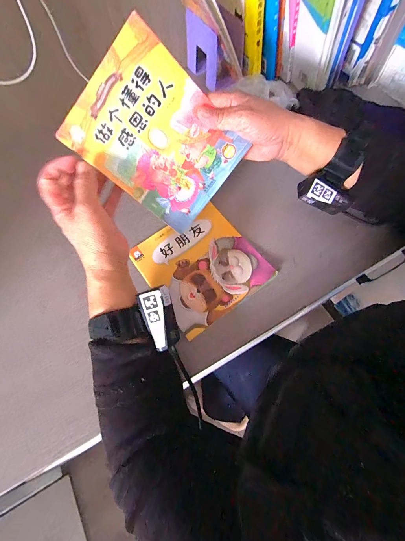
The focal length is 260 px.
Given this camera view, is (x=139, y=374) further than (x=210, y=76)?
No

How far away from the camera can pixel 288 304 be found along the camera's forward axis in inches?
14.22

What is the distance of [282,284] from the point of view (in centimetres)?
37.4

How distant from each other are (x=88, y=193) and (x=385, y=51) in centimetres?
61.6

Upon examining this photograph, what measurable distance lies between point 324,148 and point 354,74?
318 mm

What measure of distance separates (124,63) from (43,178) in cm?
15.7

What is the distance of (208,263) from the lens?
1.280ft

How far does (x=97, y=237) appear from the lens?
284 millimetres

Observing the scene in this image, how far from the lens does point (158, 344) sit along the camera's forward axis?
284 millimetres

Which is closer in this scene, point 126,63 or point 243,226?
point 126,63

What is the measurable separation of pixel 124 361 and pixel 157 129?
0.912ft

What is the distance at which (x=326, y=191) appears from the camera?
33.8 centimetres

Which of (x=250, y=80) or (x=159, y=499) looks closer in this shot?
(x=159, y=499)

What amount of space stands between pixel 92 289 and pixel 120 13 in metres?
0.530

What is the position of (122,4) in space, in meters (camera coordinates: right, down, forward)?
(-0.146, -0.483, 0.467)

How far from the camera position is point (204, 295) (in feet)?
1.211

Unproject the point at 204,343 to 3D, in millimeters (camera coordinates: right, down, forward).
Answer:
(3, 96, 337)

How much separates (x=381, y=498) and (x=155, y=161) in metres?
0.387

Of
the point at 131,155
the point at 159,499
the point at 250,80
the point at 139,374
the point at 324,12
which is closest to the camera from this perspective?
the point at 159,499

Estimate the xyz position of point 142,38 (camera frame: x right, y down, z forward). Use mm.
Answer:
(-64, -247, 274)

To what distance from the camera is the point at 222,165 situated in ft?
1.140

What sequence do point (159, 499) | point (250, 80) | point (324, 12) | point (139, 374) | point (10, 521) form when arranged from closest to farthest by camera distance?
1. point (159, 499)
2. point (139, 374)
3. point (324, 12)
4. point (250, 80)
5. point (10, 521)

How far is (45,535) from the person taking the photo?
2.501ft
